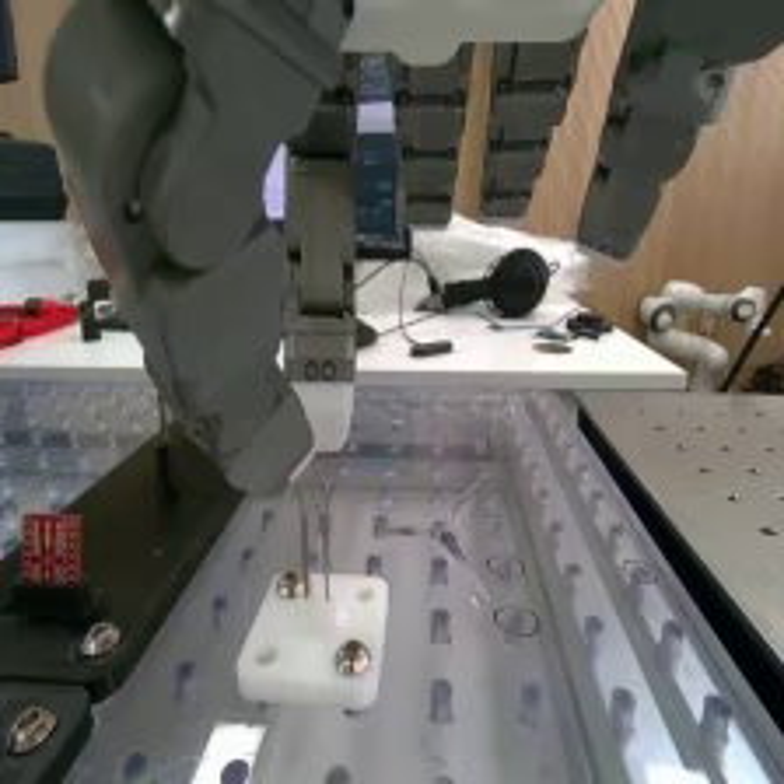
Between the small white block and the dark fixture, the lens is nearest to the small white block.
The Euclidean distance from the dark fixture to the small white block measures 100mm.
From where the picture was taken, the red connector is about 153mm away.
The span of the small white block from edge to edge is 40mm.
